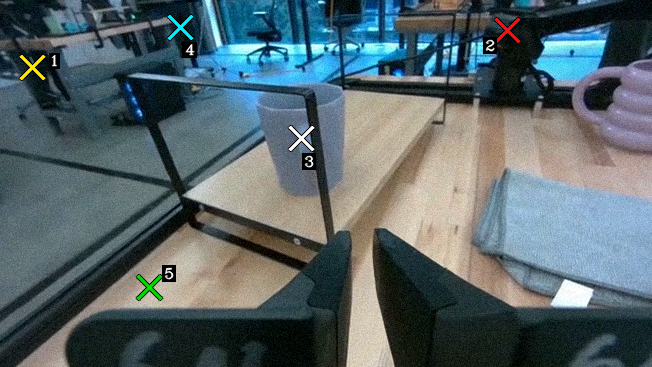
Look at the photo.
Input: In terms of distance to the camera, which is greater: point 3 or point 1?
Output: Point 1.
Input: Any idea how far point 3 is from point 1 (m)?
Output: Roughly 3.463 meters.
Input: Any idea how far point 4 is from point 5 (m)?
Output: Roughly 3.985 meters.
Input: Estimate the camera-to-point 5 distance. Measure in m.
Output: Roughly 0.318 meters.
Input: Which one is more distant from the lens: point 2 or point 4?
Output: Point 4.
